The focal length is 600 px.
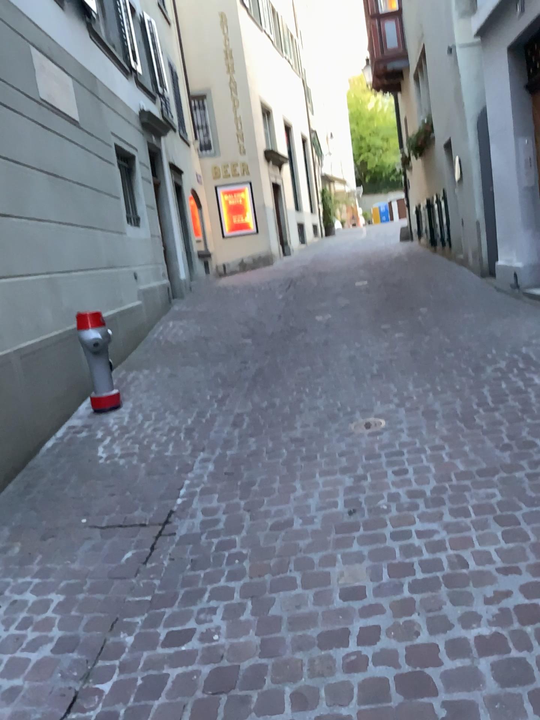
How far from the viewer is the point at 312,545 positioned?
2.35 meters

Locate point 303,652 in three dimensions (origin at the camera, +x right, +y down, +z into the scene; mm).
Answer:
(105, 899, 1803)

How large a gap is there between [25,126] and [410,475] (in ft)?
12.6

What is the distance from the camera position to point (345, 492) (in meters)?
2.75

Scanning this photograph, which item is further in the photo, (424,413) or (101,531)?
(424,413)

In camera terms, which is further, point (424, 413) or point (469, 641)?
point (424, 413)

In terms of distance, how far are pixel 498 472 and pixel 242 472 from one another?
1.28 m

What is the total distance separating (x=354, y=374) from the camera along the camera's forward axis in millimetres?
4516

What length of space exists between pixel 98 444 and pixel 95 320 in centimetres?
109

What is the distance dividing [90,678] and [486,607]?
1.24 m

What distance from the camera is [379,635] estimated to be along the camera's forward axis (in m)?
1.80

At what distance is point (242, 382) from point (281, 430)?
43.5 inches

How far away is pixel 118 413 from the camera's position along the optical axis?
446 cm

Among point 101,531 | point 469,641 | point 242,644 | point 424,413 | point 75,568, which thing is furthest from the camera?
point 424,413

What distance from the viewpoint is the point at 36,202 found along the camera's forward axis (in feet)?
15.2

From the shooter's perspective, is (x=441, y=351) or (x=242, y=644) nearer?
(x=242, y=644)

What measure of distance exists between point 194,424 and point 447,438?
1697mm

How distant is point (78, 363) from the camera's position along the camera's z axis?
484cm

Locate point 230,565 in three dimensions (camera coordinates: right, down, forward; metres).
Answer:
(-0.15, 0.83, 2.35)

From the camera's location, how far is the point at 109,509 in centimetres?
303

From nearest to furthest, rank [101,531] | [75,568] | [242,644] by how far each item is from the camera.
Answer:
[242,644]
[75,568]
[101,531]

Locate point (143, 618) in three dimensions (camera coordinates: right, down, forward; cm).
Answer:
(-45, 95, 214)

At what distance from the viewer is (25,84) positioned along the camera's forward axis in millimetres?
4668
